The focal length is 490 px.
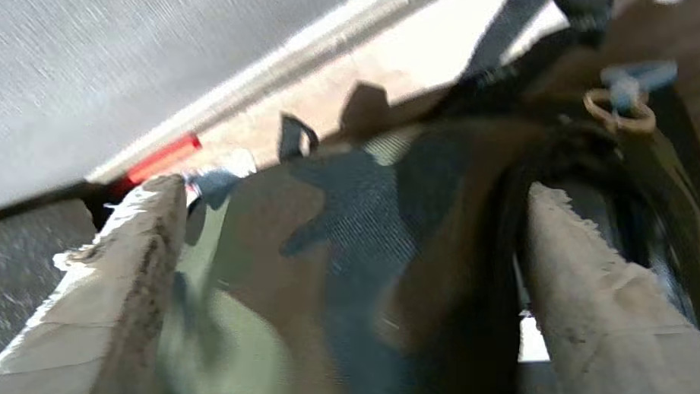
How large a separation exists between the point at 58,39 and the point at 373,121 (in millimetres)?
297

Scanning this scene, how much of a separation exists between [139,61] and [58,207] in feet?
1.315

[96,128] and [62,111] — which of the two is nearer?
[62,111]

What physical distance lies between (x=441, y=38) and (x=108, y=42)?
0.853ft

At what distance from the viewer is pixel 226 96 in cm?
48.4

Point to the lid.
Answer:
[302, 266]

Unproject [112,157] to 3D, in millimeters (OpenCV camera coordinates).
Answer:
(-307, -51, 609)

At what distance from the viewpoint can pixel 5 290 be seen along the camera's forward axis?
0.529 m

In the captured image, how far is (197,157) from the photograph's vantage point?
639 millimetres

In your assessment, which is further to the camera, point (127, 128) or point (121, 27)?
point (127, 128)

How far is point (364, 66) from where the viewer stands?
1.500ft

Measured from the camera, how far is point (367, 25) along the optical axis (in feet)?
1.389

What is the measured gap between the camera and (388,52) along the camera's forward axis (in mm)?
439

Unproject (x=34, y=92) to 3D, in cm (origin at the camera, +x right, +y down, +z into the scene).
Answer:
(-18.7, -6.2, 27.6)

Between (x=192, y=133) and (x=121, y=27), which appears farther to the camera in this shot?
(x=192, y=133)

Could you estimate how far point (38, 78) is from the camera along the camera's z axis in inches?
10.23

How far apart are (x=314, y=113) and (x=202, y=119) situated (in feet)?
0.405

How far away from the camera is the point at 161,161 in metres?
0.671
